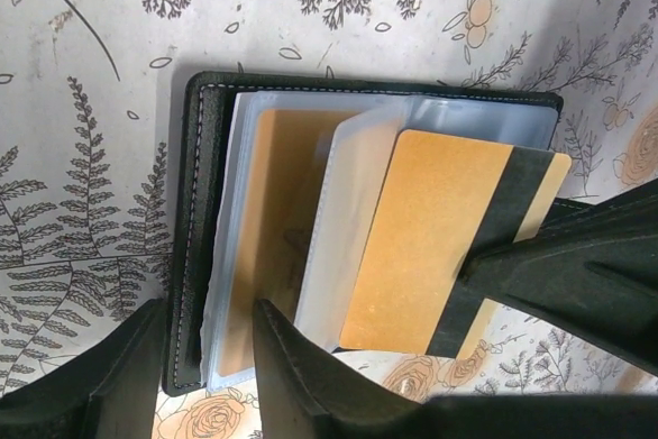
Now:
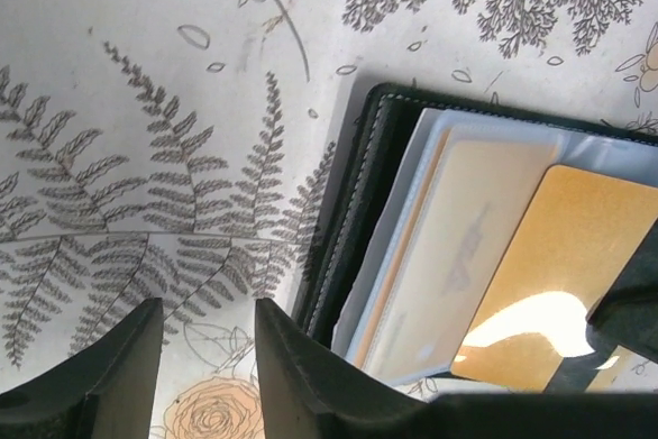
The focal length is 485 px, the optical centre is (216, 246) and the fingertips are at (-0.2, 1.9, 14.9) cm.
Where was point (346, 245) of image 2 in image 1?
[197, 248]
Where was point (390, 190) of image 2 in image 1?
[223, 184]
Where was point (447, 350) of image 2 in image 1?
[334, 327]
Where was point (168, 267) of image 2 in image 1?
[4, 306]
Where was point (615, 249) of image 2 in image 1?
[471, 206]
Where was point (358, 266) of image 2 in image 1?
[210, 267]
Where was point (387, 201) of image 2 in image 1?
[222, 196]
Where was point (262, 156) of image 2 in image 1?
[84, 170]
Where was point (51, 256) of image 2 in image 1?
out of view
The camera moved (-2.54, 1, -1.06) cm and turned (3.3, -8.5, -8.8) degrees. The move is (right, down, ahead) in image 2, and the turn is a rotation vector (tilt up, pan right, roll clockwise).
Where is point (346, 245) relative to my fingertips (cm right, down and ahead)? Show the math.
Match in image 1: (197, 248)
Lens distortion: small
Without the rotation = (197, 248) rotated by (-3.3, 8.5, 8.8) degrees = (267, 279)
Shift in x = 267 − 346 = -79 px
Pixels from centre = 267 − 216 = 51 px
Depth = (focal length × move right − pixels from centre × move ahead) / shift = (485 × (-2.54) − 51 × (-1.06)) / (-79) = (-1231.9 − (-54.06)) / (-79) = -1177.84 / (-79) = 14.9 cm
Right of the camera = (x − centre x) × depth / focal length = (346 − 216) × 14.9 / 485 = 4.0 cm
Down from the camera = (y − centre y) × depth / focal length = (245 − 246) × 14.9 / 485 = 0.0 cm
From the fingertips = (right, down, depth) − fingertips = (4.0, 0.0, 14.9) − (-0.2, 1.9, 14.9) = (4.2, -1.9, 0.0) cm
Would the fingertips close on that exact spot? maybe
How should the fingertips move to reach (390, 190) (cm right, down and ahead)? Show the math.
Match in image 1: (223, 184)
Lens distortion: small
Without the rotation = (223, 184) rotated by (-3.3, 8.5, 8.8) degrees = (303, 219)
Shift in x = 303 − 390 = -87 px
Pixels from centre = 303 − 216 = 87 px
Depth = (focal length × move right − pixels from centre × move ahead) / shift = (485 × (-2.54) − 87 × (-1.06)) / (-87) = (-1231.9 − (-92.22)) / (-87) = -1139.68 / (-87) = 13.1 cm
Right of the camera = (x − centre x) × depth / focal length = (390 − 216) × 13.1 / 485 = 4.7 cm
Down from the camera = (y − centre y) × depth / focal length = (190 − 246) × 13.1 / 485 = -1.5 cm
From the fingertips = (right, down, depth) − fingertips = (4.7, -1.5, 13.1) − (-0.2, 1.9, 14.9) = (4.9, -3.4, -1.8) cm
Would the fingertips close on that exact spot? no
